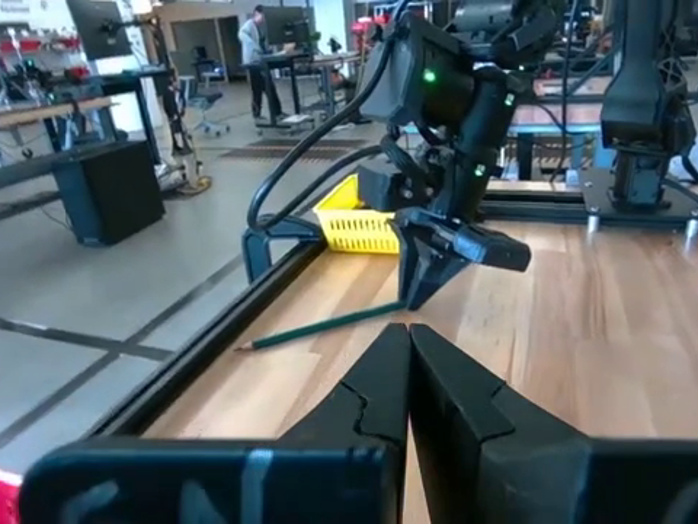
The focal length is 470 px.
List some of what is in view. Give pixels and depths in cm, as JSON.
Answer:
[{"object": "pencil", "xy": [325, 326], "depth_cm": 42.1}]

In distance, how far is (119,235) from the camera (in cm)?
313.9

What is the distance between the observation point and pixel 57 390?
5.885 feet

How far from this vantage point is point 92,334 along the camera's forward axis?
84.15 inches

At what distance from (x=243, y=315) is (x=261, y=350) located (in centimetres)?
4.8

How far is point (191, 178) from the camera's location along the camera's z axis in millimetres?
4212

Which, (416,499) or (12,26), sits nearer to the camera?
(416,499)

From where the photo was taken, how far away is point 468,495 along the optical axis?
0.206ft

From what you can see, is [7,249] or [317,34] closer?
[7,249]

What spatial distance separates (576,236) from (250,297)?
38.4 cm

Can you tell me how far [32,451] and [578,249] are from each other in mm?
1722

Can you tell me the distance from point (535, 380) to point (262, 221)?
365 millimetres

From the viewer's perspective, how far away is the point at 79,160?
9.410 ft

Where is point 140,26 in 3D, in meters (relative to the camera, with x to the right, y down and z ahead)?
(-1.761, -1.987, 4.051)

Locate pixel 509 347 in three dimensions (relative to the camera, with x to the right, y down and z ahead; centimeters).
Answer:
(12.9, 6.8, 37.0)

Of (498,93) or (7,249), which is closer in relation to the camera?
(498,93)

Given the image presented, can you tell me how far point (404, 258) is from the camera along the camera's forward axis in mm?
413

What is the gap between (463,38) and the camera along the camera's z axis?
350mm
